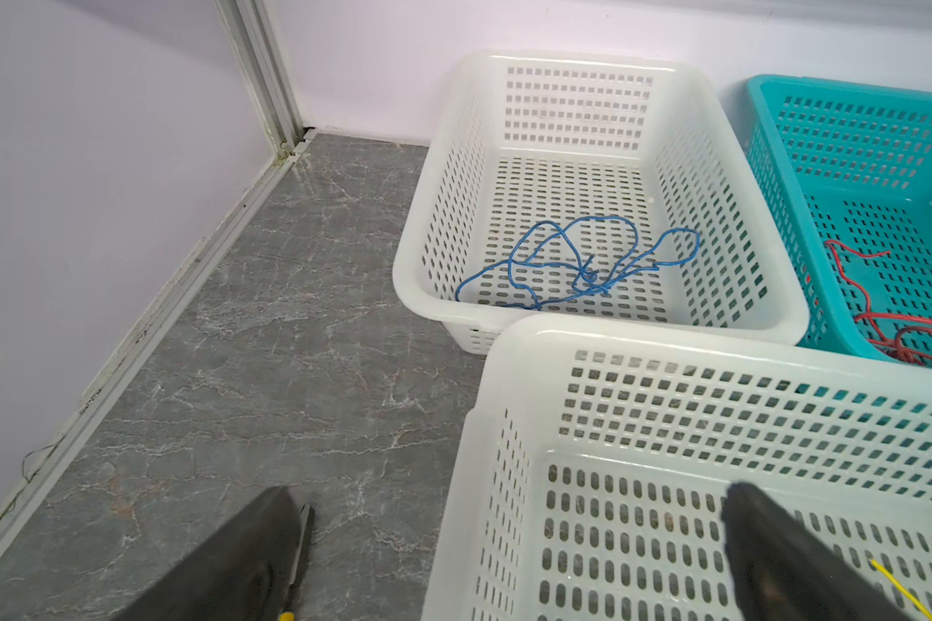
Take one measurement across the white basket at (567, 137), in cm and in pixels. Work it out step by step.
Real size ≈ 26.7 cm
Edges: (411, 205), (761, 195)
Apparent size = √((761 − 411)² + (205 − 195)²) = 350 px
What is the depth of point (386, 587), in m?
0.257
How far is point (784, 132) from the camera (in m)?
0.484
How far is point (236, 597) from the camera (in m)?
0.077
